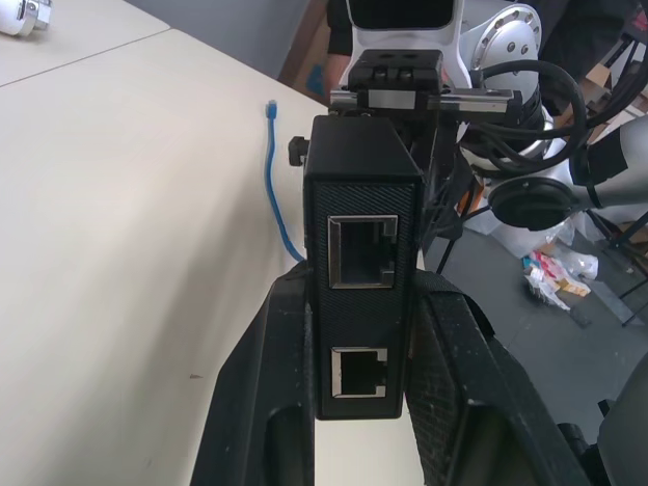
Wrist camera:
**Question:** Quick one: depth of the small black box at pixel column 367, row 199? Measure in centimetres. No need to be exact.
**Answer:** 8 centimetres.

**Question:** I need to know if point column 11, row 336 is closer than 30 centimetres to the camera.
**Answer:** Yes.

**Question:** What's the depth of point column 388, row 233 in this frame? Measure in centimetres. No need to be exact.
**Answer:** 8 centimetres.

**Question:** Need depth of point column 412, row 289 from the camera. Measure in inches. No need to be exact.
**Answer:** 3 inches.

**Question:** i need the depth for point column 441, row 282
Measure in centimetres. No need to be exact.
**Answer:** 8 centimetres.

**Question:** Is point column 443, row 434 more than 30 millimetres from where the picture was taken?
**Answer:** Yes.

